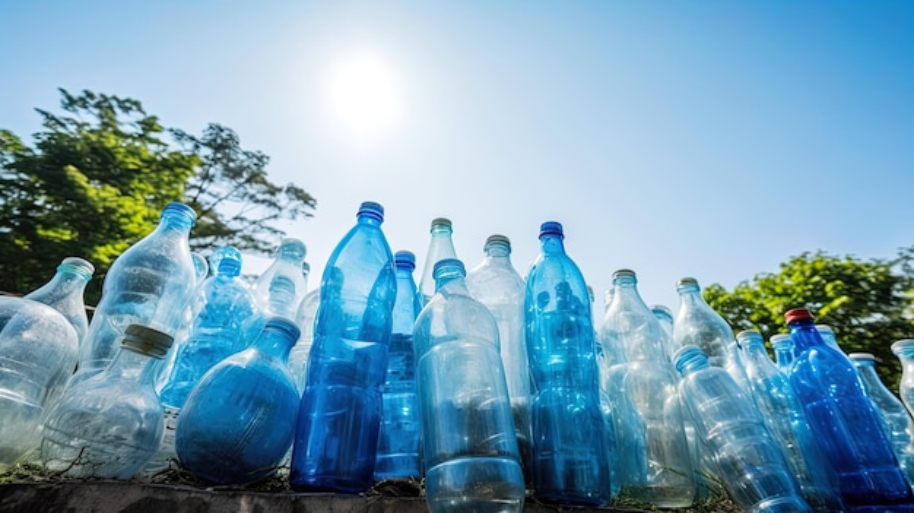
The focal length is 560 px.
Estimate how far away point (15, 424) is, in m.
0.513
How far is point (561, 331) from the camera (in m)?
0.658
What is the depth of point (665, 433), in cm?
68.2
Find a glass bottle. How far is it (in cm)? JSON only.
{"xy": [348, 363], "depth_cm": 58.2}
